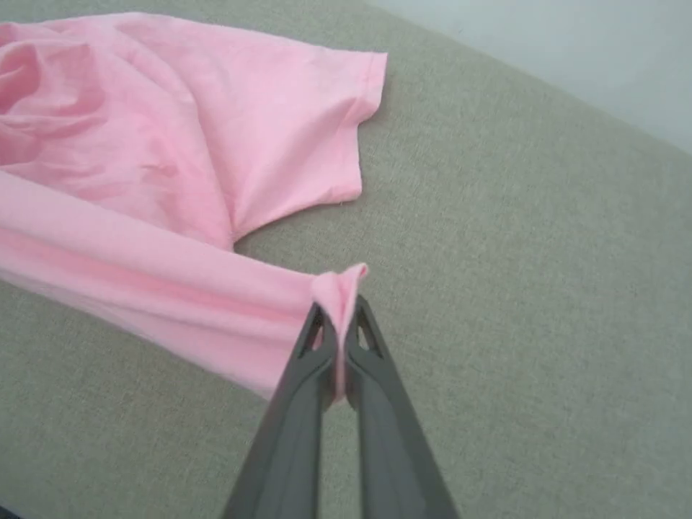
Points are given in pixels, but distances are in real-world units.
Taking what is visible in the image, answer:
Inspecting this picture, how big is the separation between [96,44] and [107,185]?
4.26 inches

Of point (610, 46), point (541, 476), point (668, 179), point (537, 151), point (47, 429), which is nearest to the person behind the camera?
point (47, 429)

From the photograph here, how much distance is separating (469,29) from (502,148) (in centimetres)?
26.2

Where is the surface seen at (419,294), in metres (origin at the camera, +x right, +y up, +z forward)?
(0.048, -0.023, 0.234)

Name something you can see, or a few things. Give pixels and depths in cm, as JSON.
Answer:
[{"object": "sleeve", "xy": [321, 123], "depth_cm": 25.1}]

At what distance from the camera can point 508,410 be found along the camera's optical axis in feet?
0.72

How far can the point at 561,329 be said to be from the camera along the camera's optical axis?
24.4 cm

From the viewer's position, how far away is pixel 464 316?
0.23 metres

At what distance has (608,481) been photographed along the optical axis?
21.7cm

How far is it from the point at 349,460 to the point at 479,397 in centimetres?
8.7

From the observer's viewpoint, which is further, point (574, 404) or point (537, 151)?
point (537, 151)

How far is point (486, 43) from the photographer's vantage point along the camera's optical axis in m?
0.46

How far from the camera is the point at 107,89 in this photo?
23.1 cm

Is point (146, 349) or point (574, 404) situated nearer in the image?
point (146, 349)

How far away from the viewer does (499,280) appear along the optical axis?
247 mm

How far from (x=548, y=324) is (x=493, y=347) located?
46 mm

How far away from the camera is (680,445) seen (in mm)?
233

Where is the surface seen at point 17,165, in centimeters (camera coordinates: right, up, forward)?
(-20.1, 5.8, 20.7)
